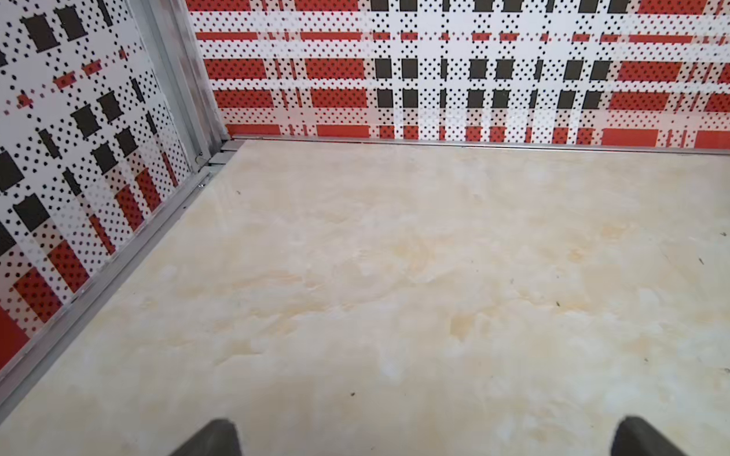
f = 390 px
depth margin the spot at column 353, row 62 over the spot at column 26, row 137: 4.7 in.
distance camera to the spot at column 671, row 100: 16.2 in.
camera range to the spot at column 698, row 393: 7.7 in.
